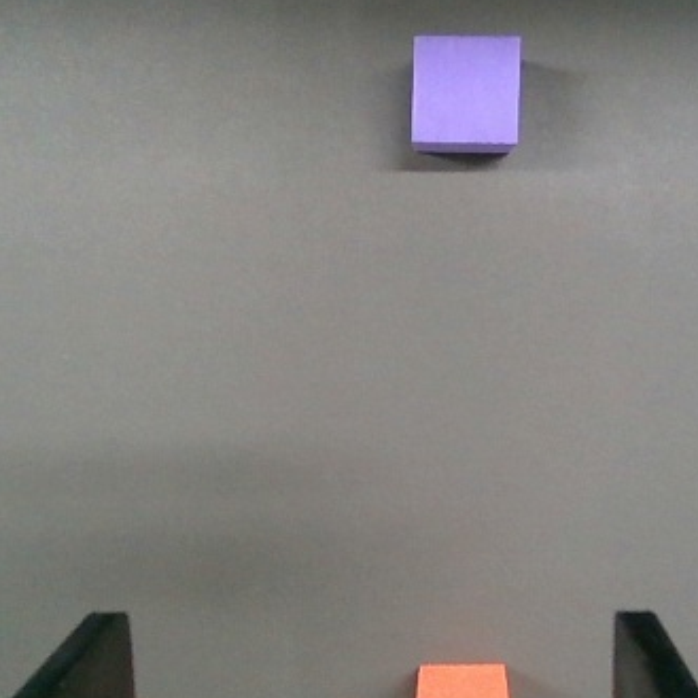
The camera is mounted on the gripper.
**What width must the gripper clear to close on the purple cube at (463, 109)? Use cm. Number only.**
6.0

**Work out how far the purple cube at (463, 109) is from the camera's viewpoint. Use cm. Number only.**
47.6

